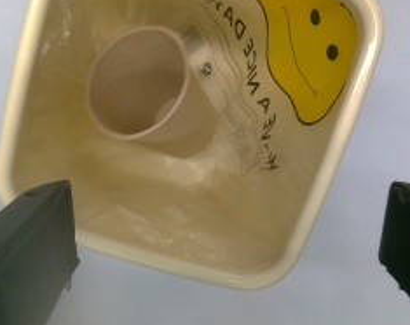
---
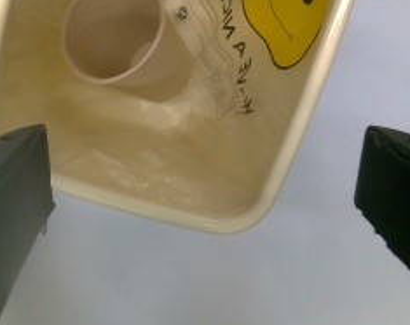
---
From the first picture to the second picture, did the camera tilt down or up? down
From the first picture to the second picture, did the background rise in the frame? yes
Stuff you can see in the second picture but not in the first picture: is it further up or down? down
